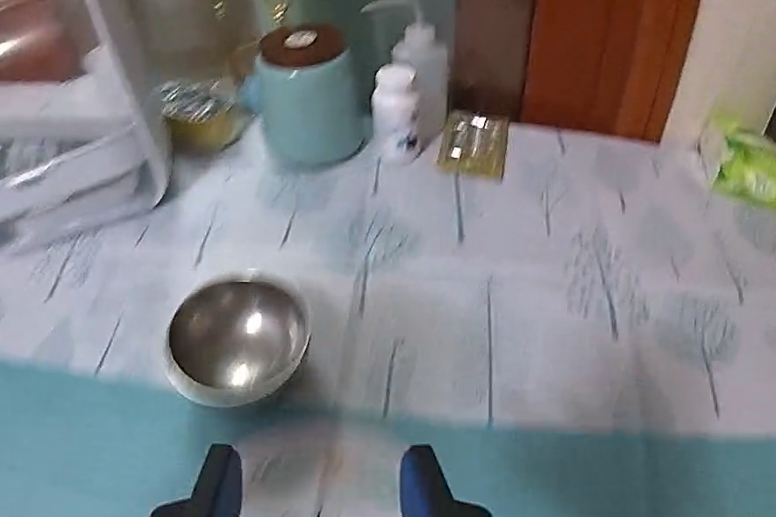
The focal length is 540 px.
Edge to edge, how wide is the small food dish @ (237, 338)?
(A) 0.31 m
(B) 0.11 m
(C) 0.19 m
(D) 0.52 m

(B)

what depth is the small food dish @ (237, 338) at
(A) 0.42 m
(B) 0.24 m

(A)

